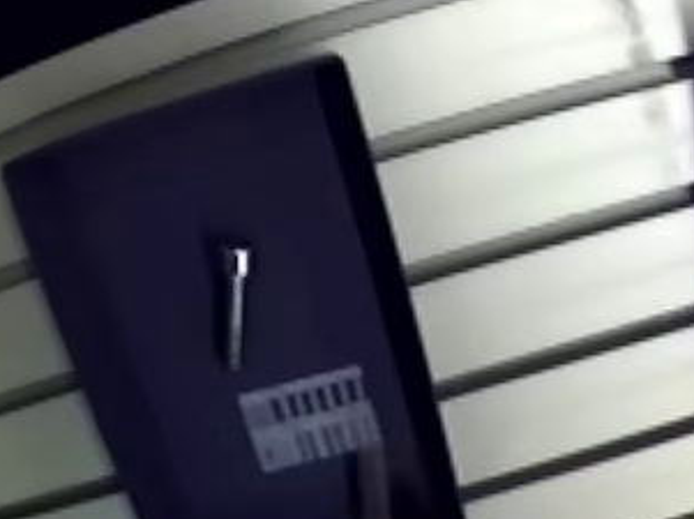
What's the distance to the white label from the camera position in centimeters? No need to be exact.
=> Maybe 35 centimetres.
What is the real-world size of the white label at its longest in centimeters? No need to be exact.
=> It comes to about 5 centimetres.
